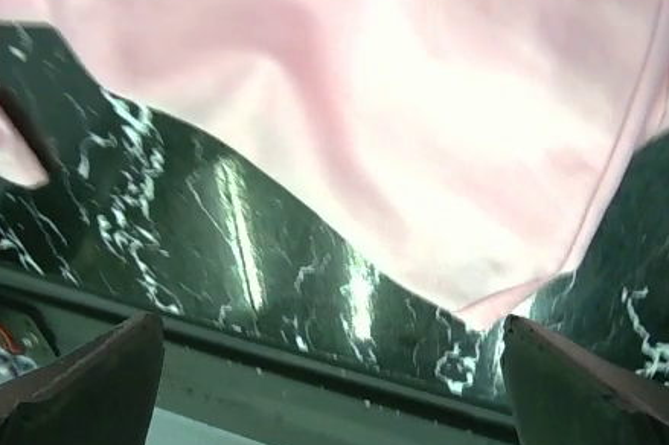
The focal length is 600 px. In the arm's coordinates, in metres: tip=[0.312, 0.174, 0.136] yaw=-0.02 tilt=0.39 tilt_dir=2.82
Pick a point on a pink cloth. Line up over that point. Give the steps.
Pink cloth: at (445, 58)
Spot straight below the gripper: (437, 114)
Gap right in the picture ≈ 0.001 m
Gap up in the picture ≈ 0.026 m
Picture right, in the arm's axes = (cos(yaw), sin(yaw)) = (cos(-0.02), sin(-0.02)) = (1.000, -0.020)
Picture up, in the arm's axes = (-sin(yaw), cos(yaw)) = (0.020, 1.000)
Move = gap right · picture right + gap up · picture up = 0.001 · (1.000, -0.020) + 0.026 · (0.020, 1.000) = (0.002, 0.026) m
Goal = tip + move = (0.312, 0.174) + (0.002, 0.026) = (0.314, 0.200) m
Length of the move = √(0.002² + 0.026²) = 0.026 m
Already lined up (within 0.02 m)? 0.026 ≥ 0.02, so no
